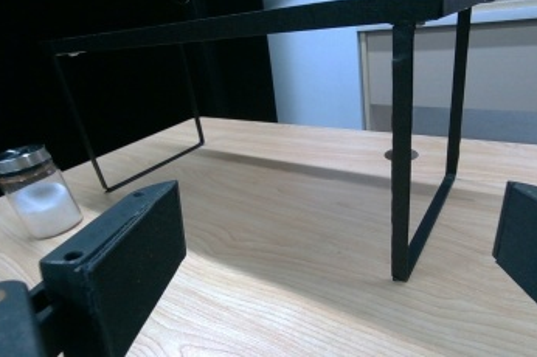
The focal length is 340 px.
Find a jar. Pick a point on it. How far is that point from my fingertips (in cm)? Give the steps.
Where the fingertips would meet: pixel (334, 196), depth ≈ 11.2 cm
Jar: pixel (38, 191), depth ≈ 37.7 cm
Ahead = object depth - fingertip depth = 37.7 - 11.2 = 26.5 cm
Right of the fingertips ≈ -31.3 cm
Down from the fingertips ≈ 1.4 cm
Distance = sqrt(ahead^2 + right^2 + down^2) = sqrt(26.5^2 + (-31.3)^2 + 1.4^2) = 41.0 cm
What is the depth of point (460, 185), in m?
0.41
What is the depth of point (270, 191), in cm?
45.1
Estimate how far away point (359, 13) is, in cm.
21.4
